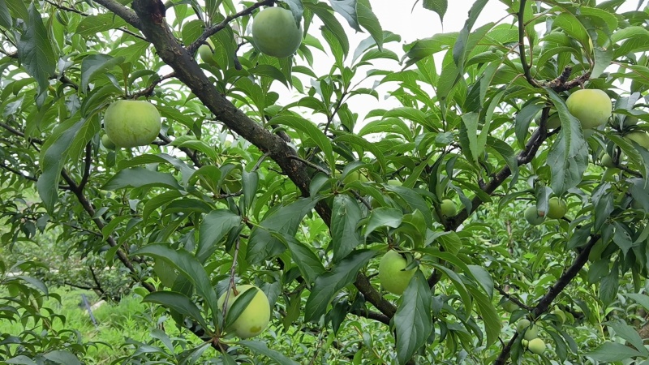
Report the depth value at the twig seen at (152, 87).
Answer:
601 mm
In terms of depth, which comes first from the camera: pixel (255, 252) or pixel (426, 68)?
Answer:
Pixel (255, 252)
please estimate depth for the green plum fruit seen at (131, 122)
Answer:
614 mm
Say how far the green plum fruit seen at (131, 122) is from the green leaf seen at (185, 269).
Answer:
157 mm
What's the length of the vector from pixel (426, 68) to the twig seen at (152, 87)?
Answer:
334 mm
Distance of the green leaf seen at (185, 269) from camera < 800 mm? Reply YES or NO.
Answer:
YES
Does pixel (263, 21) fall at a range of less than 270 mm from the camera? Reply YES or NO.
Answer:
NO
